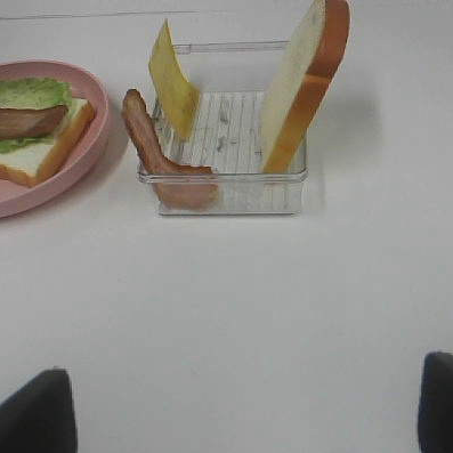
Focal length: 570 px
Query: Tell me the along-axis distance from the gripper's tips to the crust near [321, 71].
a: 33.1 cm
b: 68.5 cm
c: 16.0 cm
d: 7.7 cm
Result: a
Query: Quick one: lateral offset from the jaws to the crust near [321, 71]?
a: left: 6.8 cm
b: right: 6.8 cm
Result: b
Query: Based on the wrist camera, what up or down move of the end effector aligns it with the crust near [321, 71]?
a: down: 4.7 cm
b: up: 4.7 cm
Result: b
